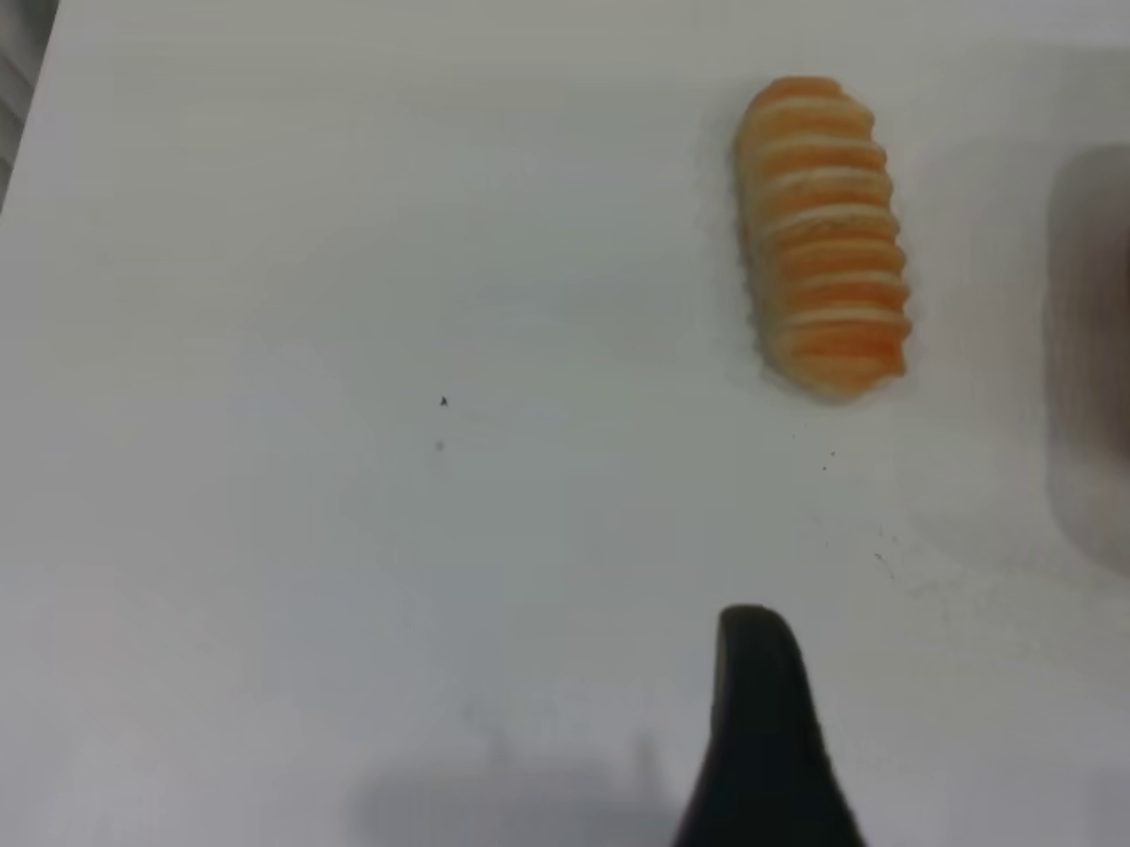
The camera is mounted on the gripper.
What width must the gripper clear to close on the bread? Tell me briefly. The bread: about 2.5 inches.
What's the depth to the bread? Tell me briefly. Looks like 17.6 inches.
